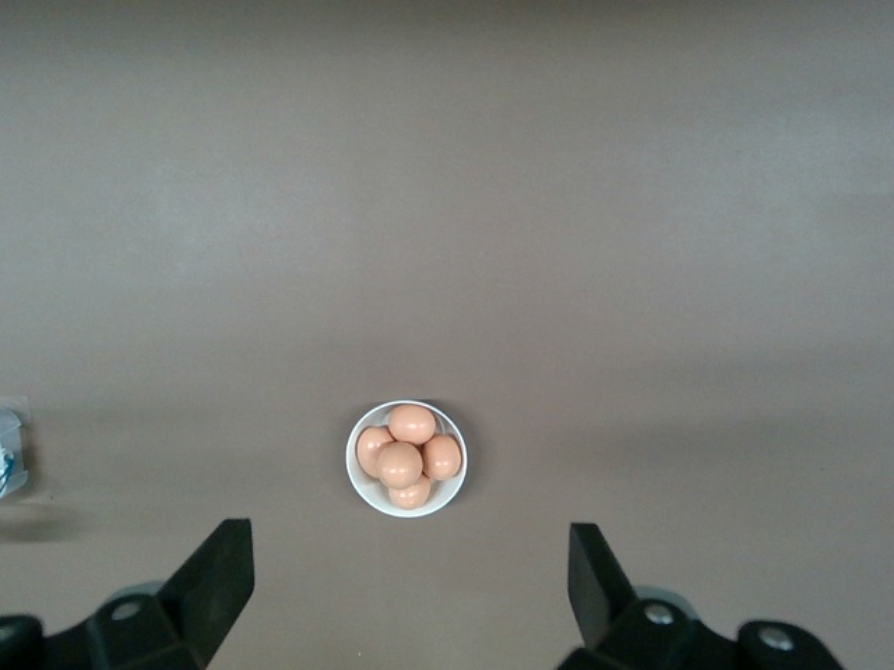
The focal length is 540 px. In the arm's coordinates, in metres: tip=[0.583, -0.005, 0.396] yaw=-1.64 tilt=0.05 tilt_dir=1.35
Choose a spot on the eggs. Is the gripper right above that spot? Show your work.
Eggs: at (405, 455)
Spot straight below the gripper: (456, 353)
Offset right in the image: about -0.046 m
Offset up in the image: about -0.085 m
Image right, in the arm's axes = (cos(yaw), sin(yaw)) = (cos(-1.64), sin(-1.64)) = (-0.069, -0.998)
Image up, in the arm's axes = (-sin(yaw), cos(yaw)) = (0.998, -0.069)
Move = offset right * image right + offset up * image up = -0.046 * (-0.069, -0.998) + (-0.085) * (0.998, -0.069) = (-0.082, 0.052) m
New position = tip + move = (0.583, -0.005) + (-0.082, 0.052) = (0.501, 0.047) m
Length of the move = sqrt((-0.082)^2 + 0.052^2) = 0.097 m
Lined up (within 0.02 m)? 0.097 >= 0.02, so no
